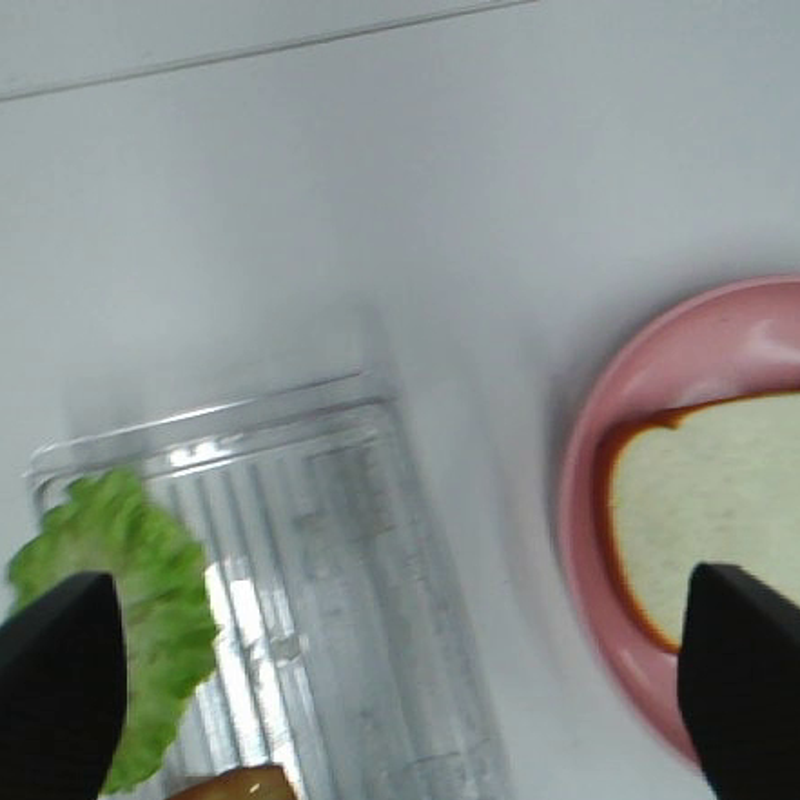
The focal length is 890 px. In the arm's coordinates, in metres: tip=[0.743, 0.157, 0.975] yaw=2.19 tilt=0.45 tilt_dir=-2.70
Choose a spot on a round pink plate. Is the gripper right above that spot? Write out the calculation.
Round pink plate: pixel (730, 334)
Going straight down, the gripper lands at: (335, 520)
Error right in the image ≈ 0.162 m
Error up in the image ≈ 0.080 m
Image right, in the arm's axes = (cos(yaw), sin(yaw)) = (cos(2.19), sin(2.19)) = (-0.580, 0.814)
Image up, in the arm's axes = (-sin(yaw), cos(yaw)) = (-0.814, -0.580)
Move = error right * image right + error up * image up = 0.162 * (-0.580, 0.814) + 0.080 * (-0.814, -0.580) = (-0.159, 0.085) m
Goal = tip + move = (0.743, 0.157) + (-0.159, 0.085) = (0.584, 0.242) m
Length of the move = sqrt((-0.159)^2 + 0.085^2) = 0.180 m
Lined up (within 0.02 m)? 0.180 >= 0.02, so no
